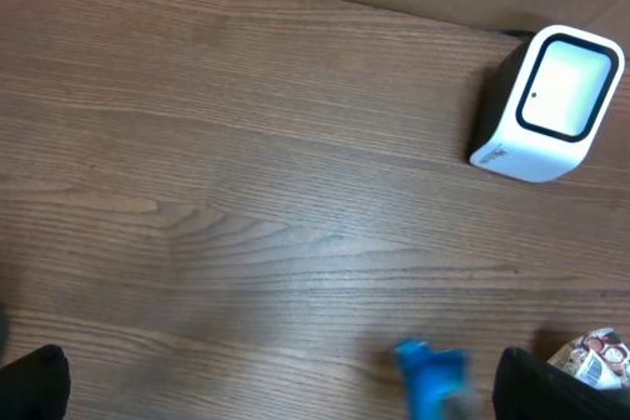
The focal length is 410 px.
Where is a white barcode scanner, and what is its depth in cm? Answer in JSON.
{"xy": [556, 79], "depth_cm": 36.1}
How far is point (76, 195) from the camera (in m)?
0.40
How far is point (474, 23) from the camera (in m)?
0.44
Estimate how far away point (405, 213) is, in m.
0.42
